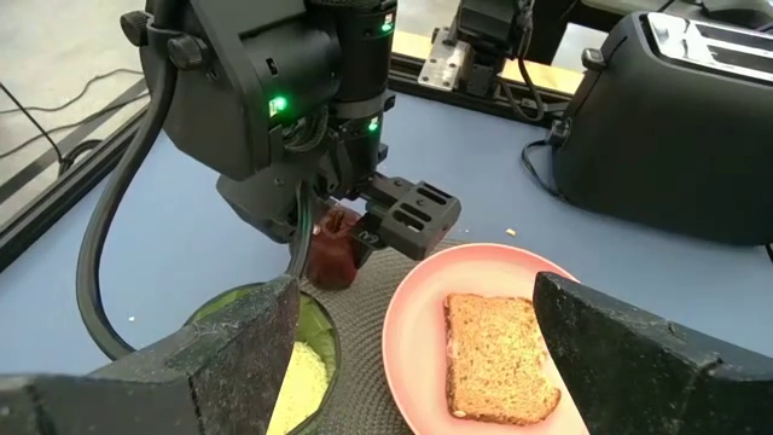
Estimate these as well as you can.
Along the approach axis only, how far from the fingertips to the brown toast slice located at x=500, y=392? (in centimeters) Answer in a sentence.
Along the tool axis, the brown toast slice located at x=500, y=392 sits beyond the tool tip by 13.9 cm.
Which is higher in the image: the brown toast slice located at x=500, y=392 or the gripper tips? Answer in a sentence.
The gripper tips are higher in the image.
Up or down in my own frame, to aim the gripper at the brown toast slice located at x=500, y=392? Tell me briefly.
You'd move down.
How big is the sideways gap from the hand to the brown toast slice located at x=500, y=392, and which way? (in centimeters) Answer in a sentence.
To be in line with the brown toast slice located at x=500, y=392, the fingertips should slide 7.4 cm to the right.
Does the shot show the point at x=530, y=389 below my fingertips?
Yes.
